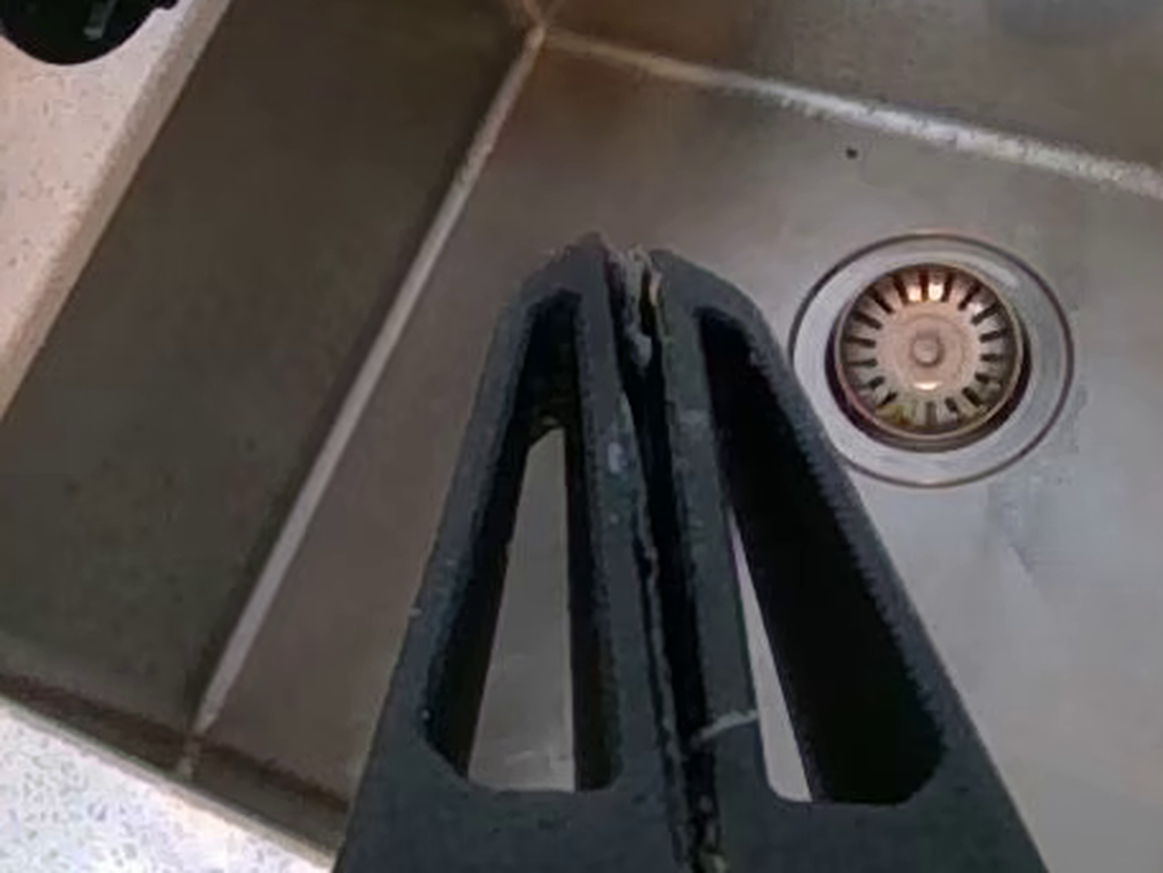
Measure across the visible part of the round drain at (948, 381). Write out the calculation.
Actual size ≈ 10.8 cm
Endpoints: (884, 245), (991, 473)
Size in the image = √((991 − 884)² + (473 − 245)²) = 252 px
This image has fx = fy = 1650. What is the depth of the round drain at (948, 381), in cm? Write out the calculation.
Depth = focal length × actual size ÷ size in the image = 1650 × 10.8 ÷ 252 = 70.7 cm
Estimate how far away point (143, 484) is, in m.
0.629
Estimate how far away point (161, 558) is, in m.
0.650
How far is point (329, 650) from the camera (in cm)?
69.2
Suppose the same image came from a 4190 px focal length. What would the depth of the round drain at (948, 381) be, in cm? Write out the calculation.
Depth = focal length × actual size ÷ size in the image = 4190 × 10.8 ÷ 252 = 179.6 cm
